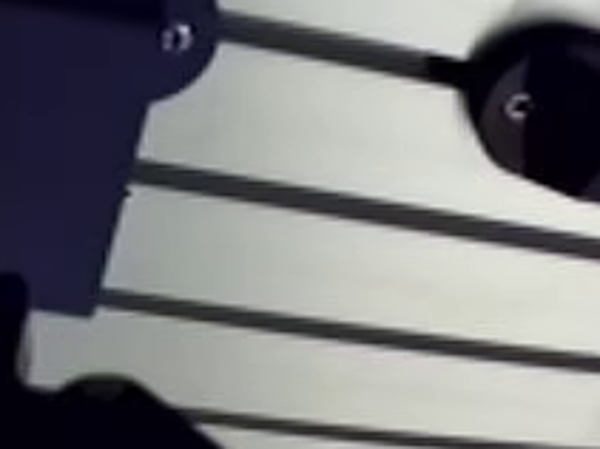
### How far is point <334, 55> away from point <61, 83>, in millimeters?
106mm.

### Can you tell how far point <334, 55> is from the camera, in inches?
11.2in.

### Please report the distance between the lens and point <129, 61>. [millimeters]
192mm.

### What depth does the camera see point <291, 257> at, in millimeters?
325mm.

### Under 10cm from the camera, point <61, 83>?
No.

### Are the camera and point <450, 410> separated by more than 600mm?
No.

